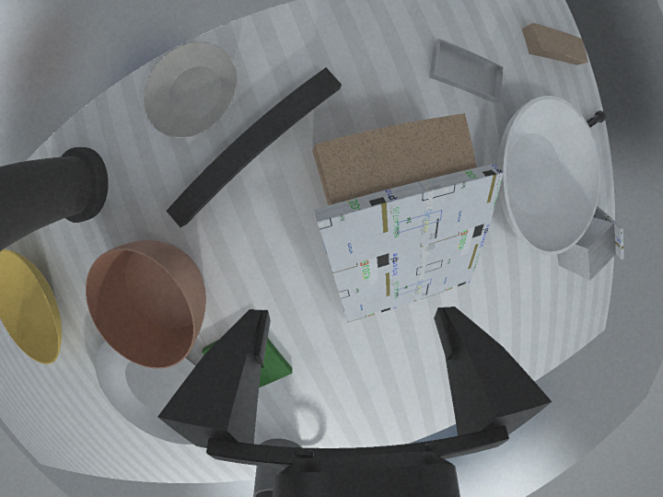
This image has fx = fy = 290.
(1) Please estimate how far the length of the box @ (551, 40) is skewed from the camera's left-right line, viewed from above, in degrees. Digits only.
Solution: 10
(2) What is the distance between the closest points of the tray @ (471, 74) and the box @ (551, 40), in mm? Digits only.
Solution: 71
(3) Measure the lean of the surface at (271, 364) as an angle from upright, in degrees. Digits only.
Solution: 90
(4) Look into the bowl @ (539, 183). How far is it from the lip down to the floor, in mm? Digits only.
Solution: 44
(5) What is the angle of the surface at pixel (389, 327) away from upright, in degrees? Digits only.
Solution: 90
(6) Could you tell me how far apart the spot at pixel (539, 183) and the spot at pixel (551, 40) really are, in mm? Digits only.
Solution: 200
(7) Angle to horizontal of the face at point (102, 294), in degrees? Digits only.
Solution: 85
